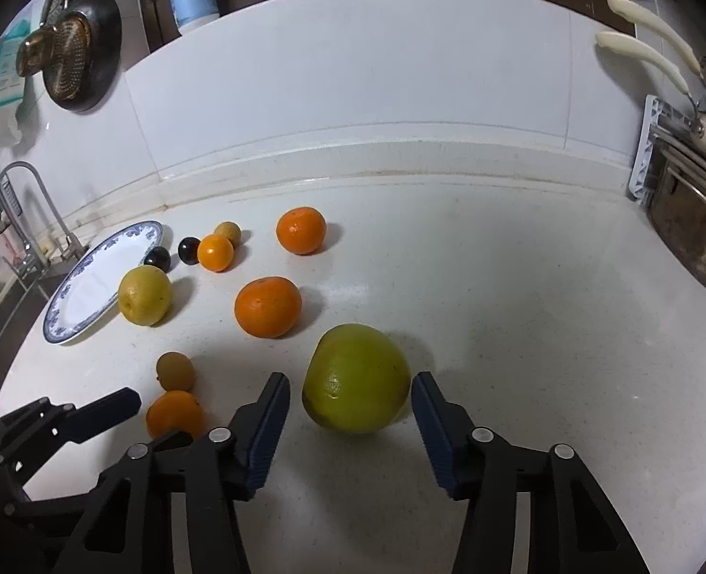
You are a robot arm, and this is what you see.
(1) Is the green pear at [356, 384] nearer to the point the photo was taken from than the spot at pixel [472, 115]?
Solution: Yes
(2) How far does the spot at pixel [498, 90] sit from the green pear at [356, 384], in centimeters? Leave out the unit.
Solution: 34.5
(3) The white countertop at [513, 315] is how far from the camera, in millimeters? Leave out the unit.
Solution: 169
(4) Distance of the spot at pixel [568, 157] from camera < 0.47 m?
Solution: Yes
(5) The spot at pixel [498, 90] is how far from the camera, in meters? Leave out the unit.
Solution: 0.251
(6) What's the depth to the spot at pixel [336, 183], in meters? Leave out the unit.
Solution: 0.337
